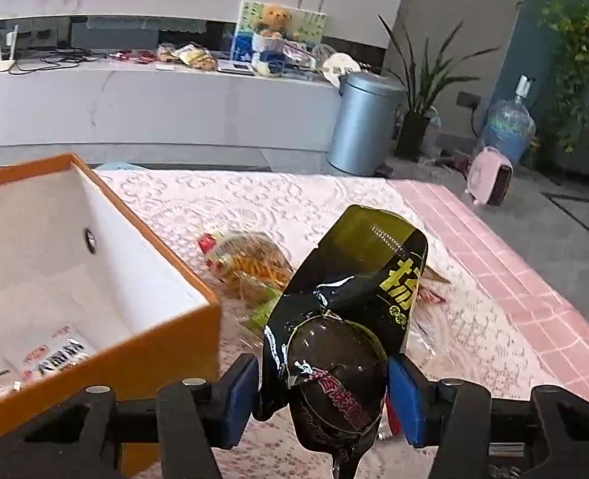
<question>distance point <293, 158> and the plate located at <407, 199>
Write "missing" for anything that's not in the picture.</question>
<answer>missing</answer>
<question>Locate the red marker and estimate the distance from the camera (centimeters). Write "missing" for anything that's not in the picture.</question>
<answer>missing</answer>
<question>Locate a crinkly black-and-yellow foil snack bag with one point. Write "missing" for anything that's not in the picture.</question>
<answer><355, 320></answer>
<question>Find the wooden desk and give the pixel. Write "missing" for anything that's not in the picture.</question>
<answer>missing</answer>
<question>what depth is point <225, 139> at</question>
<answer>180 centimeters.</answer>
